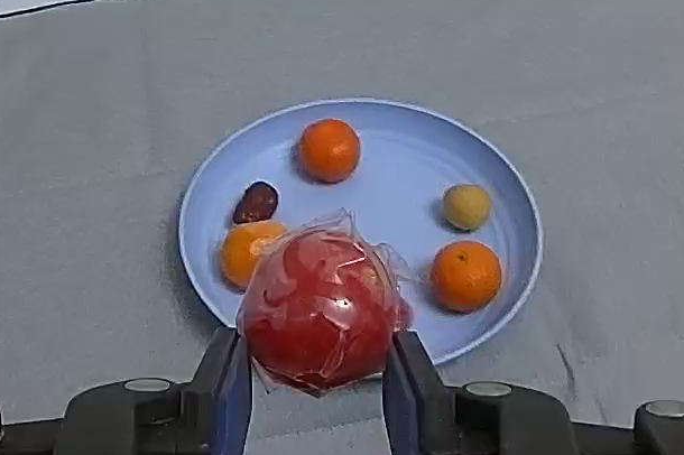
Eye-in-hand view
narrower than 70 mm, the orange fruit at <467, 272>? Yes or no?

Yes.

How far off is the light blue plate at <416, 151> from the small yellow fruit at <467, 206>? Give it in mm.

About 59 mm.

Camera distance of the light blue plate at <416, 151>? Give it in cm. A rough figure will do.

About 51 cm.

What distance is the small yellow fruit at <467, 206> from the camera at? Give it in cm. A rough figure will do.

About 47 cm.

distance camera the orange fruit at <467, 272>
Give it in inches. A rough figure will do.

About 17 in.

